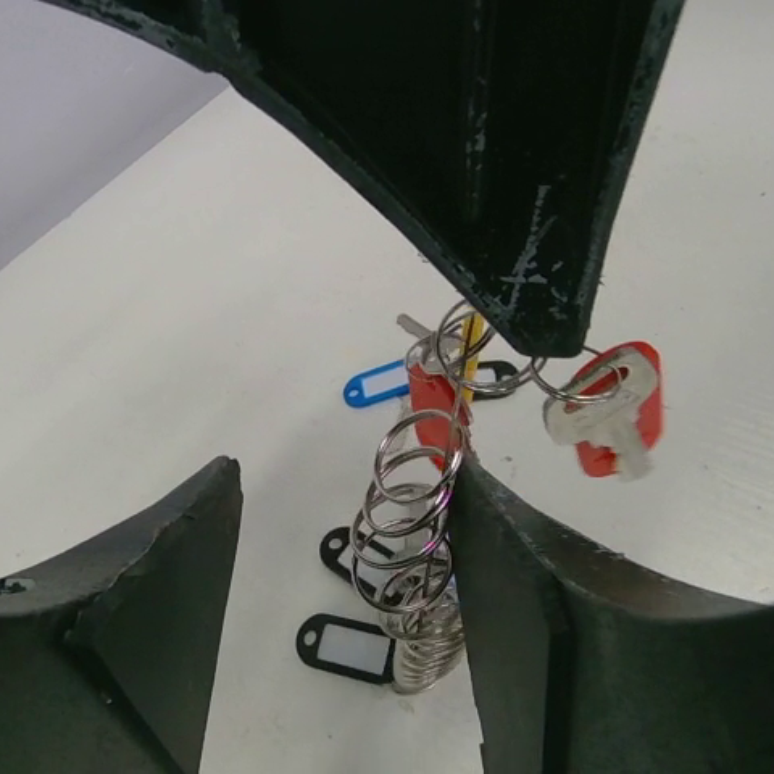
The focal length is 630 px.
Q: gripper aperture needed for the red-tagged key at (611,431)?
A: Approx. 1.0 inches
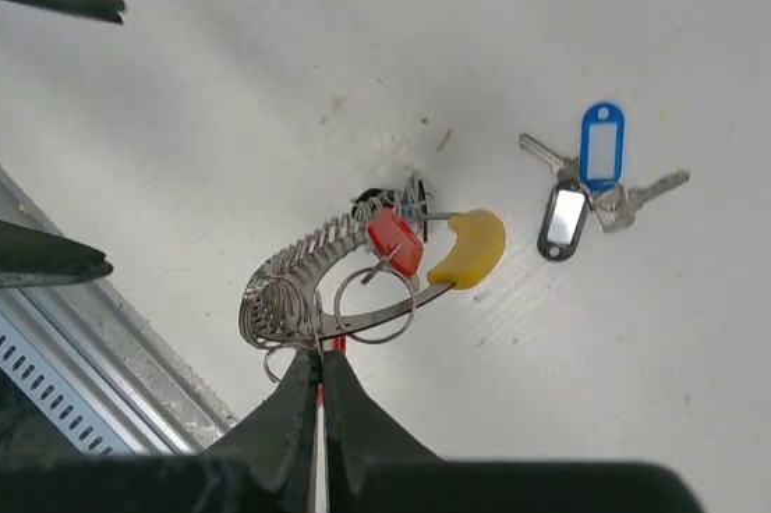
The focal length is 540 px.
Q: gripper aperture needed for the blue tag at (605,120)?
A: Approx. 0.9 inches
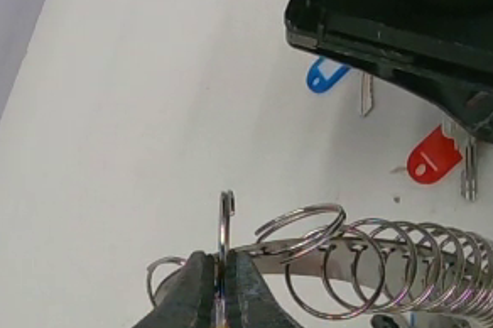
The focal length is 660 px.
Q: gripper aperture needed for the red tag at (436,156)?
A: Approx. 1.1 inches
